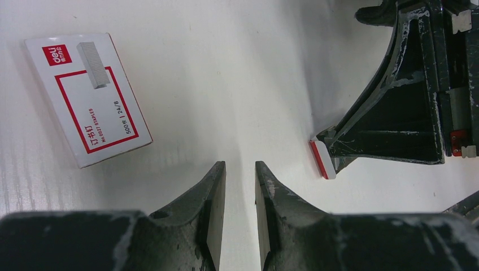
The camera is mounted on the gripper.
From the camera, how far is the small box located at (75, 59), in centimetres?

Roughly 12.8 centimetres

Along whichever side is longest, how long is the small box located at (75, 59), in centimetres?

Roughly 6.8 centimetres

